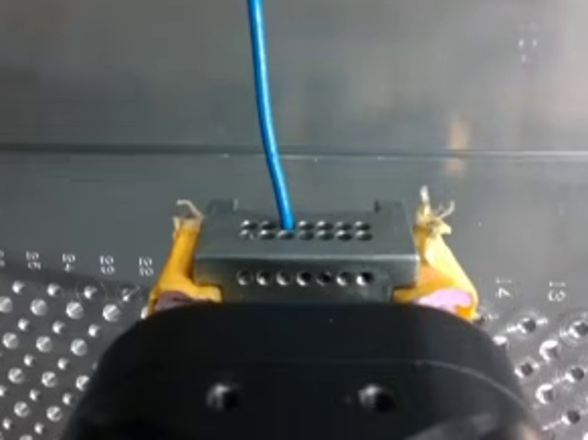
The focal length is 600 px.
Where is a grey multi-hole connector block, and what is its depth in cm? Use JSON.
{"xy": [344, 259], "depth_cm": 11.6}
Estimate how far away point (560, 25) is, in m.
0.22
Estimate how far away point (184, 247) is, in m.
0.13
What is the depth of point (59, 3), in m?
0.26
